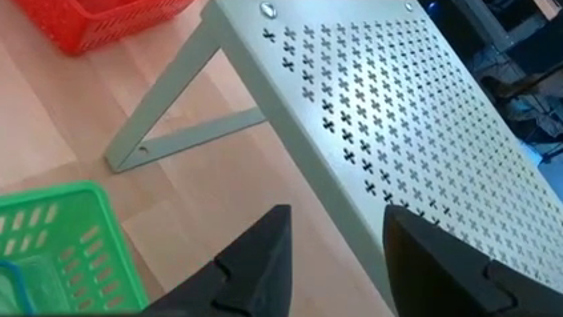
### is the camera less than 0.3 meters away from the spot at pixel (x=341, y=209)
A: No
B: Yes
B

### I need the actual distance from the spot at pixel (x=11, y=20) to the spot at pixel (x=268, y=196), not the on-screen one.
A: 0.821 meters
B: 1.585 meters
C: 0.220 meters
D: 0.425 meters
C

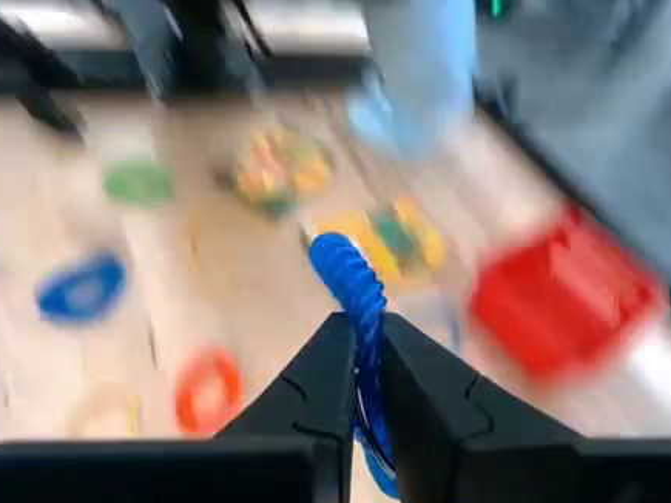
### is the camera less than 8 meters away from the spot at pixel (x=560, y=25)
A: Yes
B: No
A

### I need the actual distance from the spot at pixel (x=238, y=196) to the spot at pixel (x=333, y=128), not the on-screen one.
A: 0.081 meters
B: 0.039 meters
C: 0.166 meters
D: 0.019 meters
C

